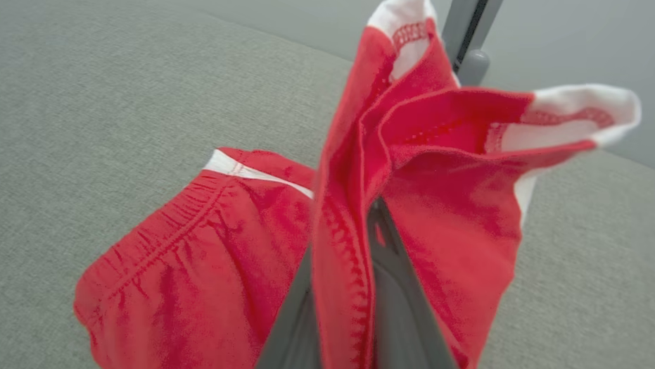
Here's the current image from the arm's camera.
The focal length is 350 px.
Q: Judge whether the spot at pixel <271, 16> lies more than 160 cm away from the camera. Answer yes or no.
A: no
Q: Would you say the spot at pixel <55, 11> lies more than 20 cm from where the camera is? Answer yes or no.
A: yes
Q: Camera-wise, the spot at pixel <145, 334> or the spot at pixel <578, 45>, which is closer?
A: the spot at pixel <145, 334>
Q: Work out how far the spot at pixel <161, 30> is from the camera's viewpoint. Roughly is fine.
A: 33 cm
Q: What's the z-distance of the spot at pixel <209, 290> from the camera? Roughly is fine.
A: 15 cm
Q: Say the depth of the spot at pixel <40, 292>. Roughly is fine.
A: 19 cm
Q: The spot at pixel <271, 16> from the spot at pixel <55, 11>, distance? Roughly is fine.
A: 36 cm
